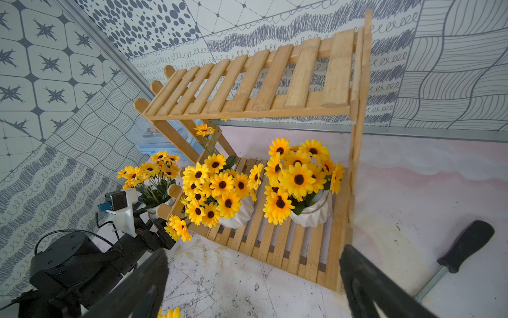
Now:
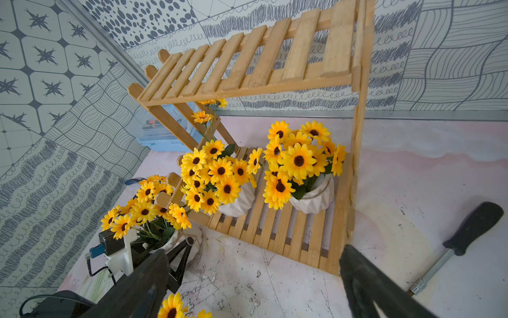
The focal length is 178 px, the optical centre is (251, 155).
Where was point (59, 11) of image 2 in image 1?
[65, 21]
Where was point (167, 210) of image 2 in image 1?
[167, 221]
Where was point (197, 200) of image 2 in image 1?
[198, 213]
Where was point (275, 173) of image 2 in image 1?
[276, 189]
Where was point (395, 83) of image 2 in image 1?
[391, 101]
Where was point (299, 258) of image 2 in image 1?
[297, 272]
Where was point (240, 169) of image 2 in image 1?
[240, 183]
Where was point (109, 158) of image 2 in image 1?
[108, 165]
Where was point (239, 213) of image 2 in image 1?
[238, 225]
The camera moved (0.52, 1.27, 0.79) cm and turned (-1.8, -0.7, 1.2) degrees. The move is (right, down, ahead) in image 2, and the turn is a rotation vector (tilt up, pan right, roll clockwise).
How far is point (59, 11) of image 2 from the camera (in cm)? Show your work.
In image 1: (65, 21)
Lens distortion: small, but non-square pixels can throw off triangulation
Depth by eye ≈ 50.5 cm
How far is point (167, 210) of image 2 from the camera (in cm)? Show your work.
In image 1: (167, 221)
Lens distortion: small
Without the rotation = (167, 221) rotated by (1.8, 0.7, -1.2) degrees = (172, 216)
Parallax in y = 216 - 210 = 6 px, too small to triangulate
Depth by eye ≈ 32.1 cm
